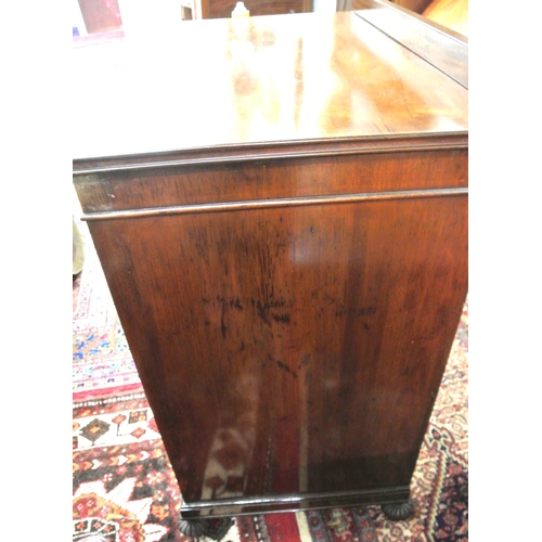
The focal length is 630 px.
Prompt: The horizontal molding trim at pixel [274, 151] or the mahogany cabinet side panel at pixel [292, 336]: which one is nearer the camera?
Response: The horizontal molding trim

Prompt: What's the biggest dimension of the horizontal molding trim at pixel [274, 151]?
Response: 54.5 cm

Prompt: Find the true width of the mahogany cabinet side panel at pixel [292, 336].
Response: 54.7 cm

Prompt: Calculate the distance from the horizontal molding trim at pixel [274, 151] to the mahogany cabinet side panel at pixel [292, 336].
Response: 33.7 cm

